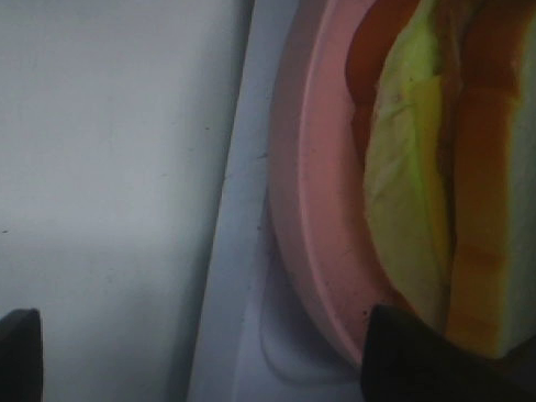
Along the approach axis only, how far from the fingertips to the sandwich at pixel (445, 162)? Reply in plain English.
The approach-axis offset between the TCP and the sandwich at pixel (445, 162) is 3.7 inches.

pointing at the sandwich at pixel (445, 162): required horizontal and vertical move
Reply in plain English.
The horizontal and vertical correction to target the sandwich at pixel (445, 162) is 3.6 inches right and 0.6 inches up.

